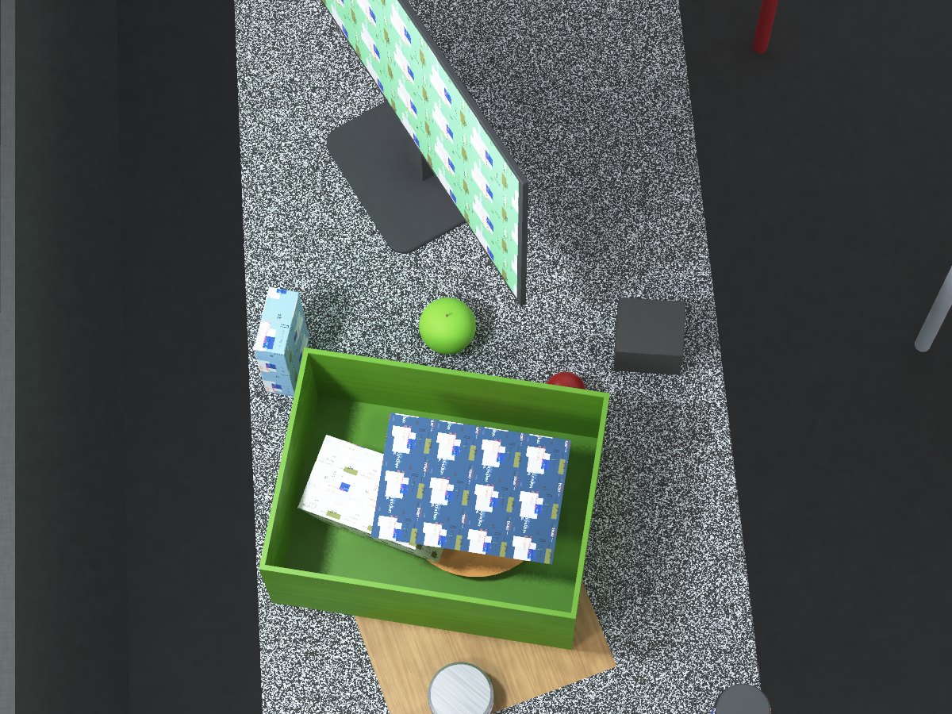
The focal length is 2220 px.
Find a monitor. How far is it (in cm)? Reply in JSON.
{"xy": [427, 144], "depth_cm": 293.1}
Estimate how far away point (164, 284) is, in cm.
398.9
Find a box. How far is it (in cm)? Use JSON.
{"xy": [281, 341], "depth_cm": 288.2}
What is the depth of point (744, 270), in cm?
398.5
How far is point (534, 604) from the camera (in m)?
2.92
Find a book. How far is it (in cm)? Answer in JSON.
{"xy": [470, 488], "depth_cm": 281.9}
